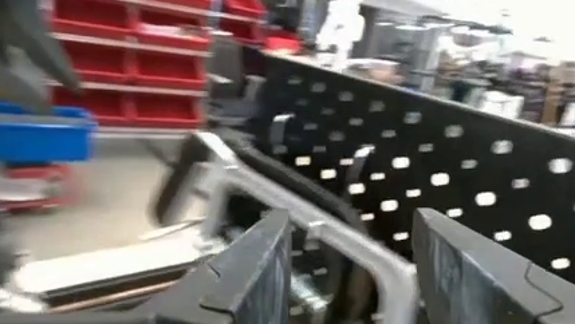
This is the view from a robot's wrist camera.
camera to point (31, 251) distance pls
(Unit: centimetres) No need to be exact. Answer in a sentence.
The camera sees point (31, 251) at a depth of 221 cm.
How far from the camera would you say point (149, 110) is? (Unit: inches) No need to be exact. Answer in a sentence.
Looking through the camera, point (149, 110) is about 146 in away.
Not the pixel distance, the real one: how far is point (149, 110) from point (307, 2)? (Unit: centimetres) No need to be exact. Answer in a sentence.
Between point (149, 110) and point (307, 2), the distance is 216 cm.
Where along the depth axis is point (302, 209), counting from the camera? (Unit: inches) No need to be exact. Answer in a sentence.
The camera sees point (302, 209) at a depth of 10 in.
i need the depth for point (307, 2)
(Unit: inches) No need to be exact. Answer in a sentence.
The distance between the lens and point (307, 2) is 185 in.
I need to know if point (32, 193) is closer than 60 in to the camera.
no
